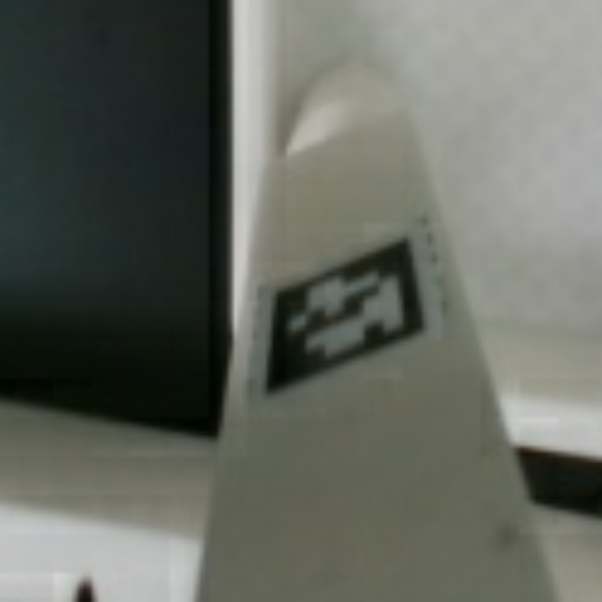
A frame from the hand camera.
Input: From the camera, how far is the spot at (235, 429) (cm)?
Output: 9.5 cm
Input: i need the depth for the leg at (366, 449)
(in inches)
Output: 3.3 in
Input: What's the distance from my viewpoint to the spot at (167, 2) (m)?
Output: 0.187 m
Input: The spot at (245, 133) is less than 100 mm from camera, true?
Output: No
